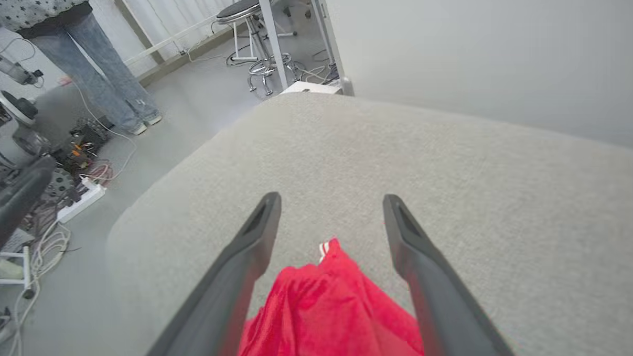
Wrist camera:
- red cloth (x, y): (x=328, y=314)
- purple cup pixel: no purple cup visible
- pixel (x=170, y=248) depth: 14.5 in
- pixel (x=466, y=36) depth from viewpoint: 18.8 in
